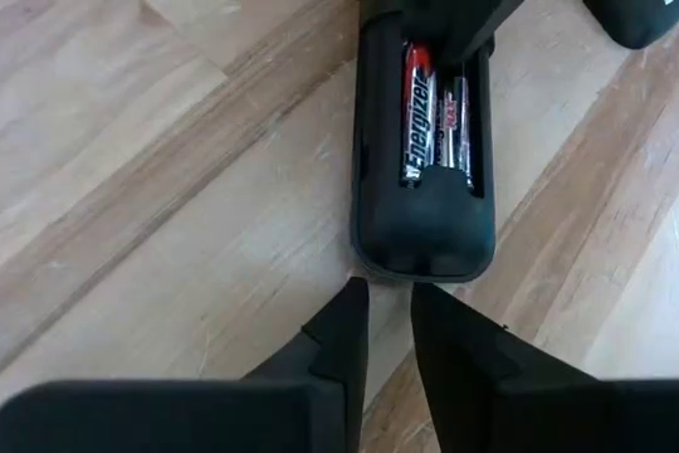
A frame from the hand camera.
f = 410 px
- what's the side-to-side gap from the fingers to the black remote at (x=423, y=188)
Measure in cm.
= right 0.7
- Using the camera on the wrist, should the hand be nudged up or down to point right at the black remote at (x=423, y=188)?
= up
